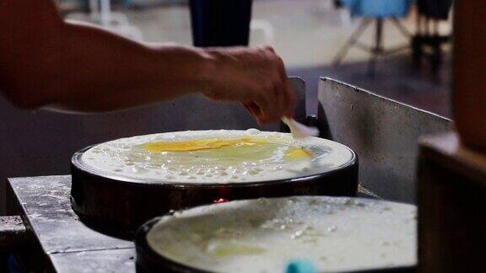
Prompt: Need depth of the round griddle @ column 162, row 197 from the camera.
[A] 1.7 m
[B] 3.4 m
Response: A

Prompt: the spot at pixel column 88, row 184 or the spot at pixel column 472, row 55 nearer to camera
[A] the spot at pixel column 472, row 55
[B] the spot at pixel column 88, row 184
Response: A

Prompt: distance camera the crepe batter @ column 216, row 157
[A] 1.8 m
[B] 1.2 m
Response: A

Prompt: Between the spot at pixel column 395, row 183 and the spot at pixel column 1, row 55, which is further from where the shot was taken?
[A] the spot at pixel column 1, row 55
[B] the spot at pixel column 395, row 183
Response: B

Prompt: How far is the crepe batter @ column 216, row 157 from the round griddle @ column 162, row 197?
[A] 0.9 m
[B] 1.9 m
[C] 0.2 m
[D] 0.4 m
Response: C

